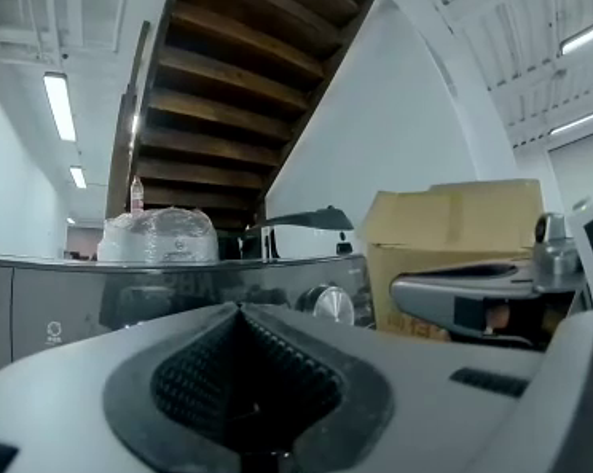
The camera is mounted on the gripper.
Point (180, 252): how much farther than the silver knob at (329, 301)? Approx. 69.7 cm.
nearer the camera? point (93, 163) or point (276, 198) Point (276, 198).
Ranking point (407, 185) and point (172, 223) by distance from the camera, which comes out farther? Point (407, 185).
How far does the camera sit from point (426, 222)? Approx. 75.0 cm.
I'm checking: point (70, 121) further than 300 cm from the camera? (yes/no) No.
